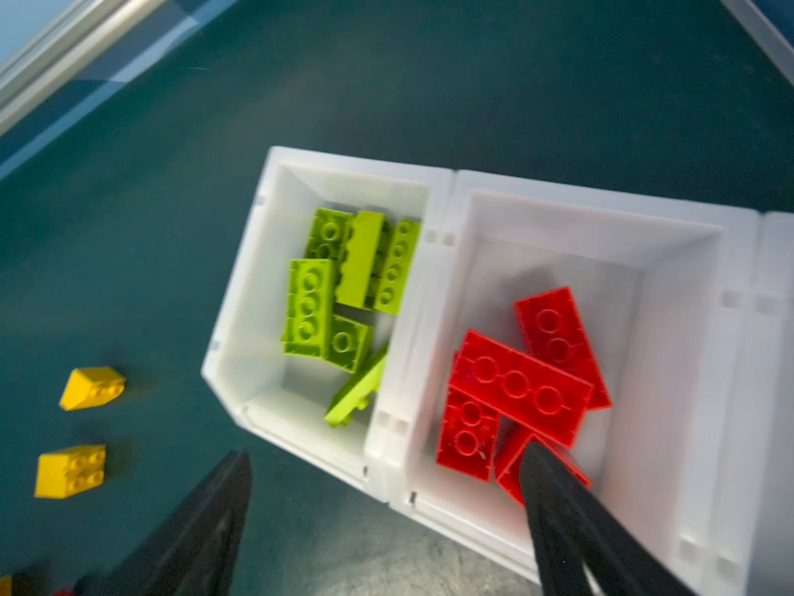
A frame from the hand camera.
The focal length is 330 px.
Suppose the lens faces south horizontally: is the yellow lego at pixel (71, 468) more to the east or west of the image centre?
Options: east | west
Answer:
east
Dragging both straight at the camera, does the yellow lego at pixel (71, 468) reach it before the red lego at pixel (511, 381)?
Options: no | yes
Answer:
no
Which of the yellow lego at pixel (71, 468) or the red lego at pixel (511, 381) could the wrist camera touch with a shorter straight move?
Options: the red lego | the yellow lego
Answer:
the red lego
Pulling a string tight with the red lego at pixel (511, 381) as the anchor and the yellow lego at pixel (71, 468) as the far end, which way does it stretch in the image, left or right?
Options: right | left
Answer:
left
